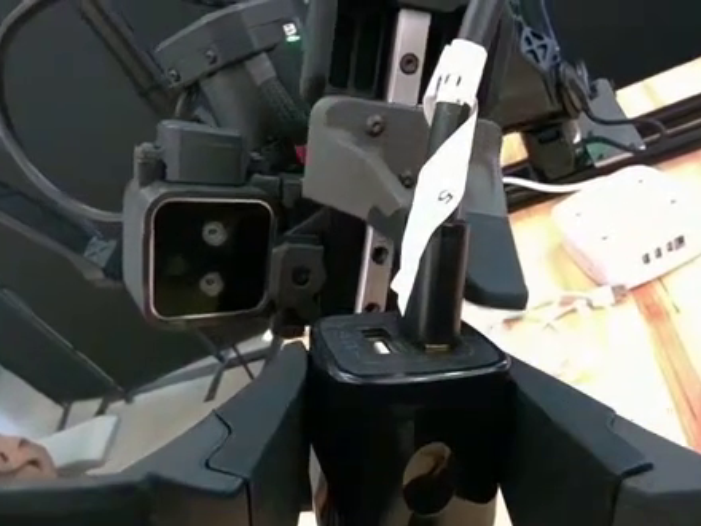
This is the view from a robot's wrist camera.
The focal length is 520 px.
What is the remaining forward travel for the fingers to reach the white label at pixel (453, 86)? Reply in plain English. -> The fingertips would draw even with the white label at pixel (453, 86) after a forward move of 0.009 m.
